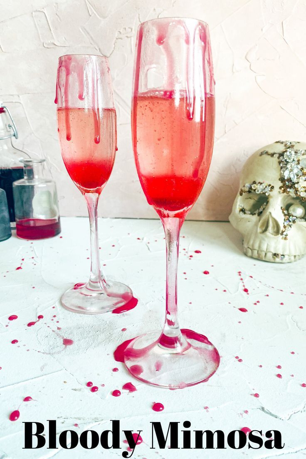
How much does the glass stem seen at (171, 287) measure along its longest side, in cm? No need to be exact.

approximately 9 centimeters

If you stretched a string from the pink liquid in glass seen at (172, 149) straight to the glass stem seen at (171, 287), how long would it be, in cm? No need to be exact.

approximately 9 centimeters

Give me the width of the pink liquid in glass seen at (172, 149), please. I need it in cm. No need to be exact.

approximately 4 centimeters

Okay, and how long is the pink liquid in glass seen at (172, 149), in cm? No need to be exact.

approximately 7 centimeters

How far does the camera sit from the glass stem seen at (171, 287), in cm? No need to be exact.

approximately 38 centimeters

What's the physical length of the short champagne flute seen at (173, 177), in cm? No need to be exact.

approximately 21 centimeters

